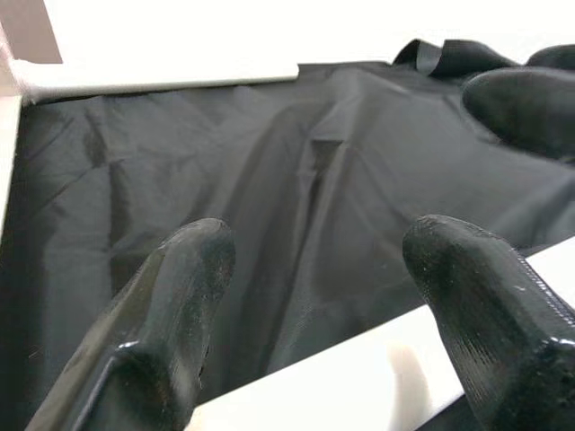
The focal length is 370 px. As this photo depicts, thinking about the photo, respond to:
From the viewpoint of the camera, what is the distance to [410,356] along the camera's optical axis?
0.110 metres

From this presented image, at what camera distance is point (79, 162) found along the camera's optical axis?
26.9 cm

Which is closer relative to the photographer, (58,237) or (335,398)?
(335,398)

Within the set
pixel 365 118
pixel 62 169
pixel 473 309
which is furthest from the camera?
pixel 365 118

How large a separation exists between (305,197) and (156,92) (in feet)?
0.939

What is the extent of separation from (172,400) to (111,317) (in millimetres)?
17

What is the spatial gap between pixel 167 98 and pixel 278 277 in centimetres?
31.3

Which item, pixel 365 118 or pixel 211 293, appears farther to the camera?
pixel 365 118

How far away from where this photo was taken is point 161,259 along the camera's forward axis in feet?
0.233

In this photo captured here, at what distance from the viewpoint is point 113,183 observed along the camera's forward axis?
0.794 feet

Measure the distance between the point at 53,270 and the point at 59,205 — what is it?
0.216 feet

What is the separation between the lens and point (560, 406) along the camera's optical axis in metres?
0.055

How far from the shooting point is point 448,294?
80 mm

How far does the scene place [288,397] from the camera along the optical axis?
0.317ft

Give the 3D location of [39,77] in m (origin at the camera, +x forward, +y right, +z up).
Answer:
(0.377, -0.262, 0.143)

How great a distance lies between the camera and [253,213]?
222mm

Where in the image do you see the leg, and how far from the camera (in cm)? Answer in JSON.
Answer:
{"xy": [359, 387], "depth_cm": 9.8}

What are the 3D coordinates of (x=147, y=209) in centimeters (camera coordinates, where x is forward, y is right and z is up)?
(21.8, -8.6, 0.3)
